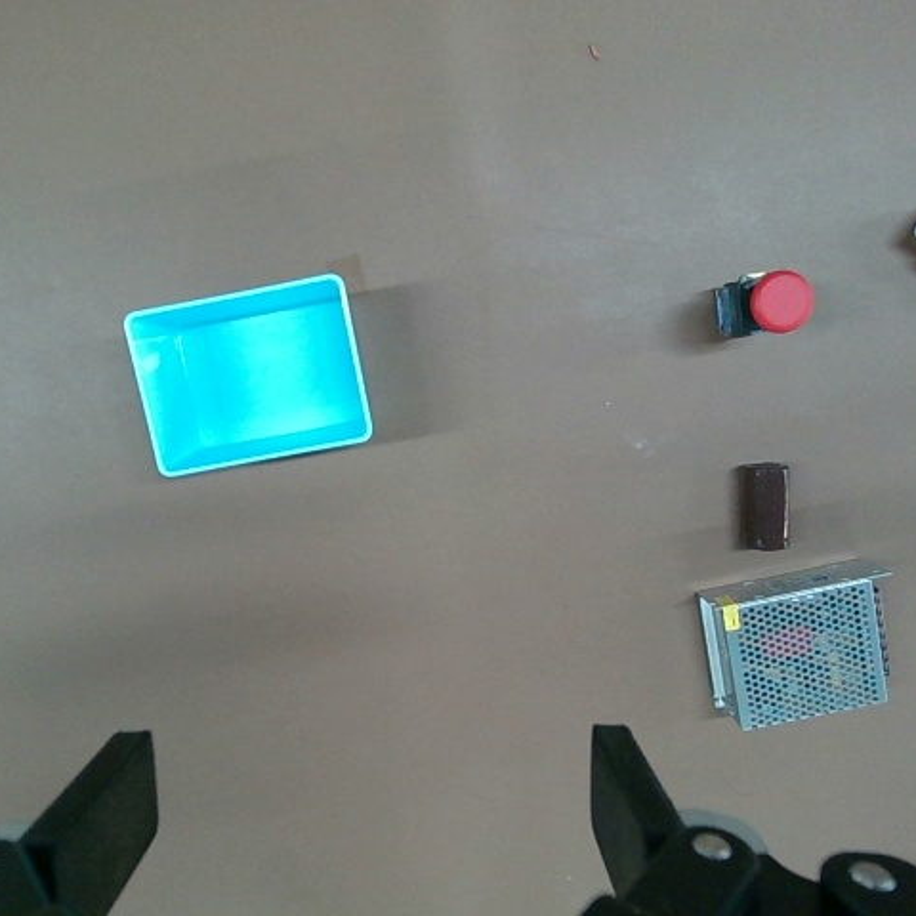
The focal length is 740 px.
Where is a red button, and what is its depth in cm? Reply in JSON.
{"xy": [781, 300], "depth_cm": 46.4}
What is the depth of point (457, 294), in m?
0.54
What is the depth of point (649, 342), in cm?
53.9
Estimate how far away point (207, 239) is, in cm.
53.3
